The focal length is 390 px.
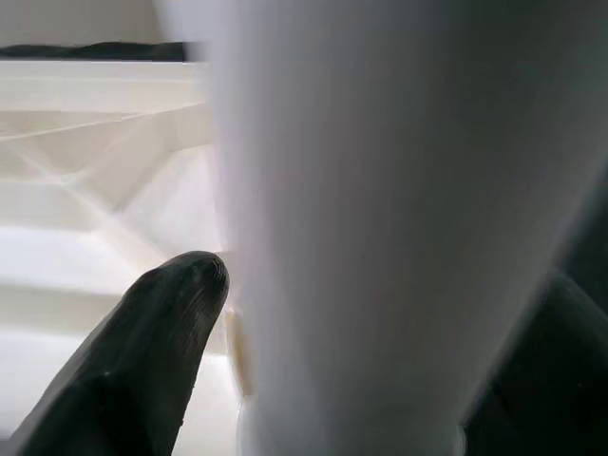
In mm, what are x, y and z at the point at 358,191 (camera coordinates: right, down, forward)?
(10, -6, 68)

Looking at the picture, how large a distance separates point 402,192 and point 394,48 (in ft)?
0.072

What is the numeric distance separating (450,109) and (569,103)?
0.085ft

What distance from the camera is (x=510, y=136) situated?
6.1 cm

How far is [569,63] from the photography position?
0.061 meters

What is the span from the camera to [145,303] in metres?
0.065

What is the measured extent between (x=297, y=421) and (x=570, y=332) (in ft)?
0.153

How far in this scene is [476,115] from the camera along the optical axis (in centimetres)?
5.8

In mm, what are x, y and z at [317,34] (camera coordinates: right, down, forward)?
(3, -33, 68)

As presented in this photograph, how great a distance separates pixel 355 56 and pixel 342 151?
0.016 meters

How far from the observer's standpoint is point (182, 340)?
74mm

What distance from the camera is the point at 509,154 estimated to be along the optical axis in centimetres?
6.2

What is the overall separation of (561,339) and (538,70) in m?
0.043

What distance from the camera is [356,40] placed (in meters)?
0.062

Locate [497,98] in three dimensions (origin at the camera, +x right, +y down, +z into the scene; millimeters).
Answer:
(29, -19, 57)

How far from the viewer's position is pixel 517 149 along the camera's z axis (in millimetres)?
63

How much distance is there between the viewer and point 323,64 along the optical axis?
6.8 cm

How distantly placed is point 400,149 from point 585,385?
4.7 cm
